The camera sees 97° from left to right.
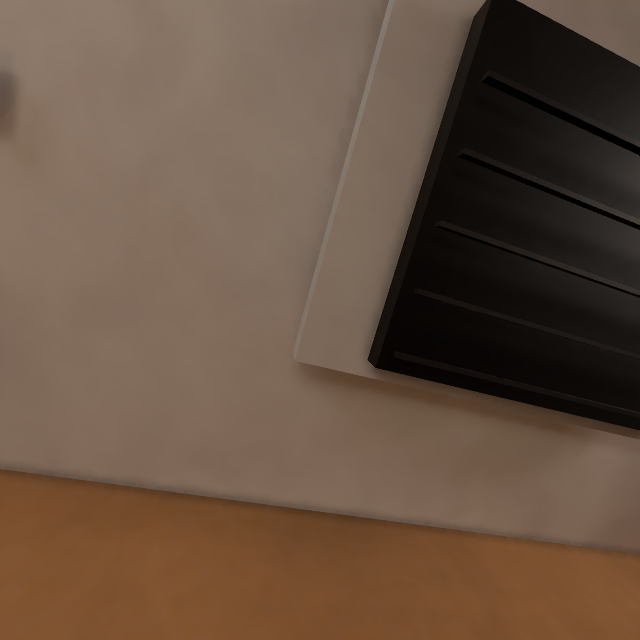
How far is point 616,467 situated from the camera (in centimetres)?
122.4

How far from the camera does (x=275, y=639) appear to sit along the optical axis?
25.66 inches

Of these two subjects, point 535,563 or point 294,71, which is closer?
point 294,71

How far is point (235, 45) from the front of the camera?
0.773m

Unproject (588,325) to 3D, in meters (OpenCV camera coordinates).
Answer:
(0.767, 0.016, 0.798)

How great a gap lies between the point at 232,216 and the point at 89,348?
1.941 ft

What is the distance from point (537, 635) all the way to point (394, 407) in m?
0.744

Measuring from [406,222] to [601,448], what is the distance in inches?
52.83

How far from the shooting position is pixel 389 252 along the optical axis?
2.477ft

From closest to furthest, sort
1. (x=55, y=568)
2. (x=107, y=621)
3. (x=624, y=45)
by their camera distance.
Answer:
(x=107, y=621)
(x=55, y=568)
(x=624, y=45)

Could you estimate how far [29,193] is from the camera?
76.4cm

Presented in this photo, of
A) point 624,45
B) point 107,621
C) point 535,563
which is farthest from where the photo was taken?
point 535,563

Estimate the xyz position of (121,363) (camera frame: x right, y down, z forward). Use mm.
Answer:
(-618, 135, 869)

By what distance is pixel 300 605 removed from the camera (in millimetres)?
734

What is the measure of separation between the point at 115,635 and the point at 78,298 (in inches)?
32.02

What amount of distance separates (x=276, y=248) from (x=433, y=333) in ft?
1.726

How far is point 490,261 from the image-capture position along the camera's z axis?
72.4 centimetres

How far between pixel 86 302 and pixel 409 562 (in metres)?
1.330

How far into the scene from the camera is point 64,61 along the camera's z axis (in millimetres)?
727

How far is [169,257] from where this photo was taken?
838mm

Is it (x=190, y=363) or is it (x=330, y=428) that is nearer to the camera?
(x=190, y=363)

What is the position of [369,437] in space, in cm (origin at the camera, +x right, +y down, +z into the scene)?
(18.3, 43.4, 103.2)
